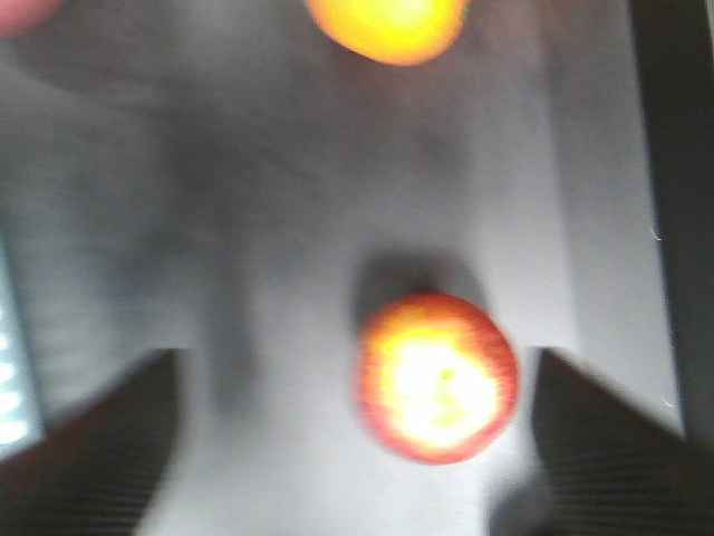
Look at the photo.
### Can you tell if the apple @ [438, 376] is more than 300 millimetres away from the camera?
nope

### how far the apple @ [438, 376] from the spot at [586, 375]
103 millimetres

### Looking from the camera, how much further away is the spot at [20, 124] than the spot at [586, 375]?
150 millimetres

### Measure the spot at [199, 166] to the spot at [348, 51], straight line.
91 millimetres

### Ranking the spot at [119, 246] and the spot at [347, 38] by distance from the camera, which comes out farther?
the spot at [119, 246]

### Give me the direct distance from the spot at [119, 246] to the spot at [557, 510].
252 millimetres

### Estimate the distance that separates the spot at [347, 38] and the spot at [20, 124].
155 millimetres

